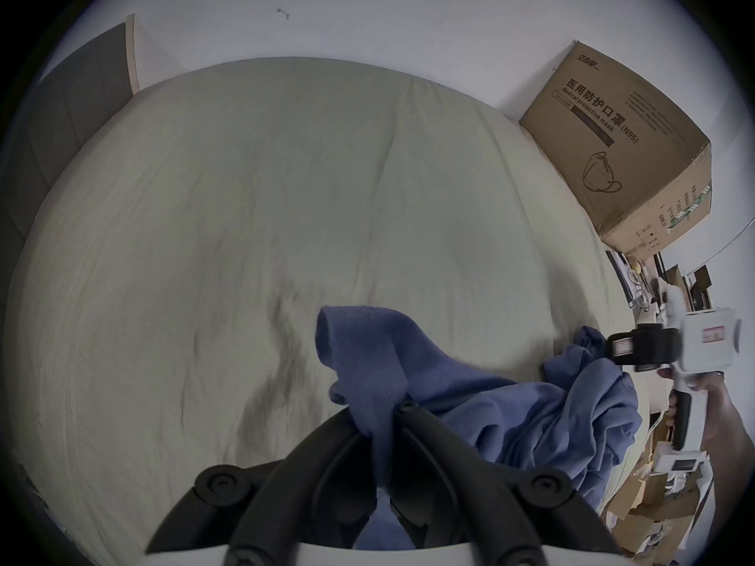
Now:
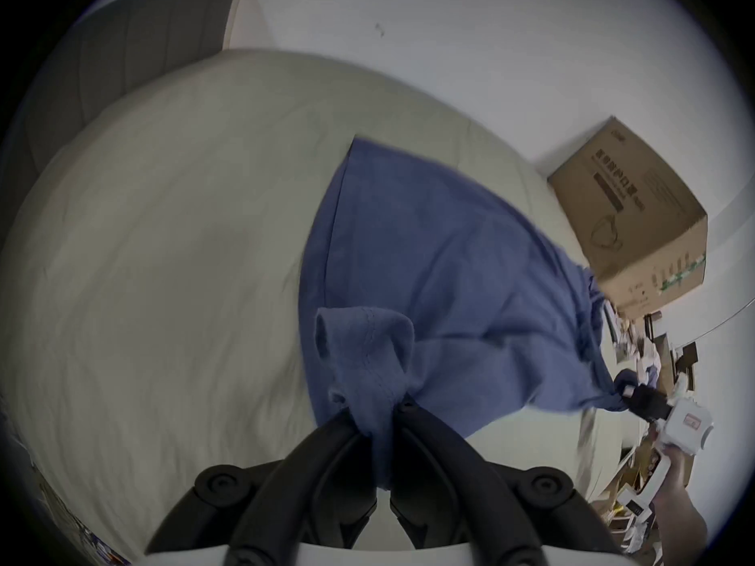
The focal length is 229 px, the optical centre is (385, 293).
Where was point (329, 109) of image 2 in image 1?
[218, 132]
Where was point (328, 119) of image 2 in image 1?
[214, 147]
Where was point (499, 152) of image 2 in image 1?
[454, 106]
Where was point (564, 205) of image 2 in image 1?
[544, 148]
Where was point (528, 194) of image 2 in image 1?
[500, 147]
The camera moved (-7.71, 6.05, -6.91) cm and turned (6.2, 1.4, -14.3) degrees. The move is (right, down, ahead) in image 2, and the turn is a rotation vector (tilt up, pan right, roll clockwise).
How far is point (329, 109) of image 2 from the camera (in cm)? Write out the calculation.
Same point in image 1: (218, 132)
Lens distortion: too large to triangulate
Estimated depth ≈ 28.7 cm
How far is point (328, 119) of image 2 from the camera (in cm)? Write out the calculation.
Same point in image 1: (214, 147)
Lens distortion: too large to triangulate
Estimated depth ≈ 27.1 cm
